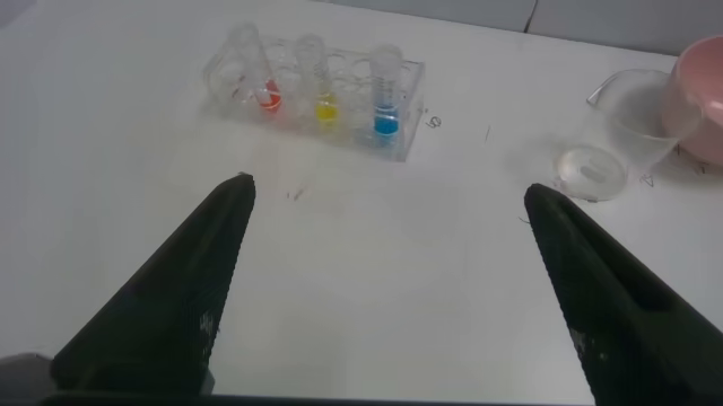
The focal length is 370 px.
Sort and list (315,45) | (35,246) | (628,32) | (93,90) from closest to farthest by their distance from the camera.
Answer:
1. (315,45)
2. (35,246)
3. (628,32)
4. (93,90)

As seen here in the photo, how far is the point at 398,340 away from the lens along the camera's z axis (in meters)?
0.327

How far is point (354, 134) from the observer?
1.423 ft

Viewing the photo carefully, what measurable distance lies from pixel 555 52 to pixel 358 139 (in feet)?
0.962

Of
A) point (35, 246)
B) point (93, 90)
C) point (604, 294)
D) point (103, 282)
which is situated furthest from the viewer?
point (93, 90)

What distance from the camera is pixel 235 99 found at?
47.9 cm

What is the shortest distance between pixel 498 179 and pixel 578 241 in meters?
0.322

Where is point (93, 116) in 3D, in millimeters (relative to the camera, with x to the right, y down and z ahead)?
(-358, -122, 489)

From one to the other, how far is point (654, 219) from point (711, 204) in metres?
0.061

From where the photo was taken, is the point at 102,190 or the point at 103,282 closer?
the point at 103,282

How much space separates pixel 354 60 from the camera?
440 millimetres

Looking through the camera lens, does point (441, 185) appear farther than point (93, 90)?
No

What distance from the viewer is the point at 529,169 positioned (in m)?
0.400

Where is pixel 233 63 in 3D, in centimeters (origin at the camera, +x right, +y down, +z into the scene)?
(-17.7, -20.3, 51.6)

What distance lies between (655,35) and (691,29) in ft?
0.109

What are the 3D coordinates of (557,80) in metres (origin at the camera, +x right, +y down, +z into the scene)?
(0.250, -0.159, 0.458)

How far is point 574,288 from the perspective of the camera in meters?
0.093

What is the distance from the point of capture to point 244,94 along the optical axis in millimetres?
481

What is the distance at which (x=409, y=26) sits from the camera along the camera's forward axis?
0.526 metres

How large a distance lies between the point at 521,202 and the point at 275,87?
0.996 ft

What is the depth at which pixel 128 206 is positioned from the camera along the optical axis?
1.372 feet

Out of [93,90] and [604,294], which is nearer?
[604,294]

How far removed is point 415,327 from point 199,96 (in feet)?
1.315
